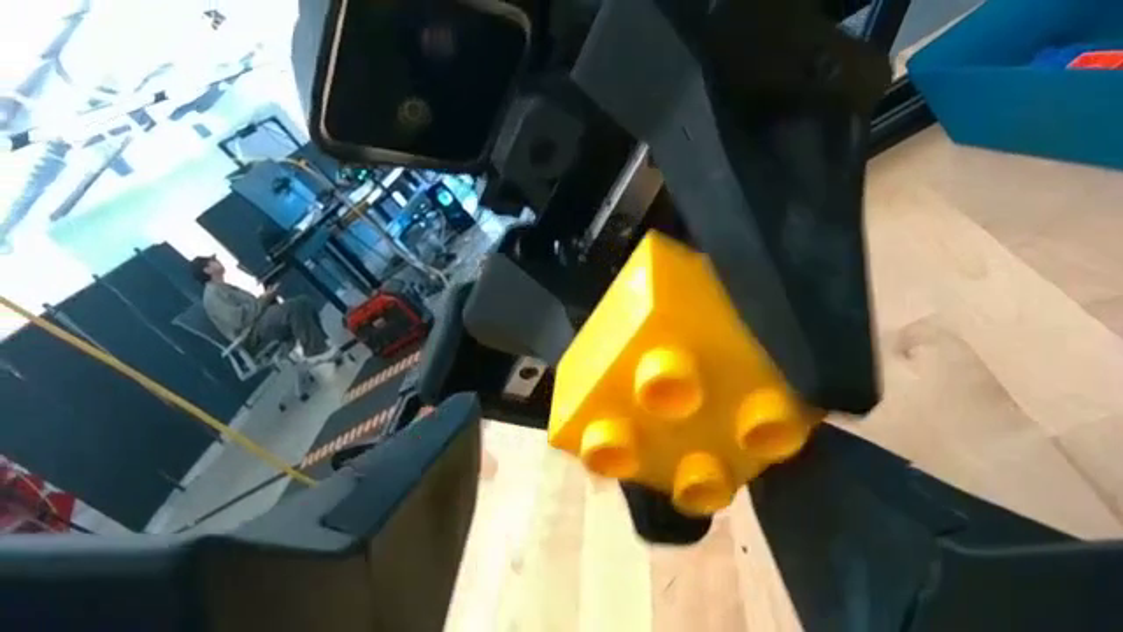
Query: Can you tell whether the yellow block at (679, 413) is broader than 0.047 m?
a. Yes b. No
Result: b.
